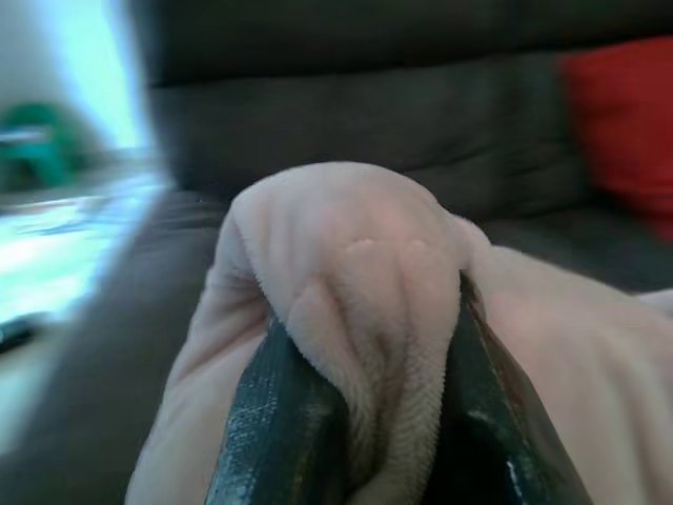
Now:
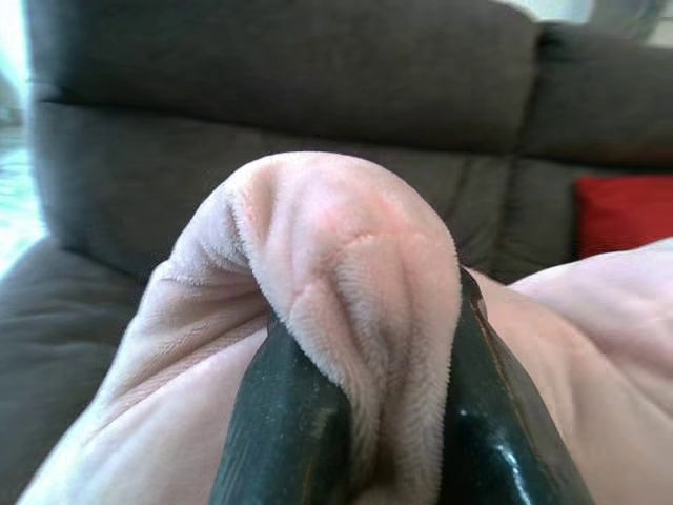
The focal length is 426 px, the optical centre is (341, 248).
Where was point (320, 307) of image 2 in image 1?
moved
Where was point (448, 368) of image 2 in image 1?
on the gripper
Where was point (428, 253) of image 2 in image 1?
on the gripper
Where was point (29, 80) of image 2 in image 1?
[141, 75]
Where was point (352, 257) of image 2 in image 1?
moved
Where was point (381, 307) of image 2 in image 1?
moved
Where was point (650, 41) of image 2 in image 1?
out of view
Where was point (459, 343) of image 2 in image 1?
on the gripper
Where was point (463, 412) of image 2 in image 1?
on the gripper
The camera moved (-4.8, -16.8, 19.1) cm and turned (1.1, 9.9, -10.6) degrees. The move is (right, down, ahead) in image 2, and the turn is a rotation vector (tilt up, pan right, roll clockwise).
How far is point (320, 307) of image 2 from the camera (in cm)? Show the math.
Same point in image 1: it moved, so can't triangulate
Depth by eye ≈ 5.8 cm
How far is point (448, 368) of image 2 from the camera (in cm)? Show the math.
Same point in image 1: it moves with the camera, so can't triangulate
Depth by eye ≈ 5.7 cm
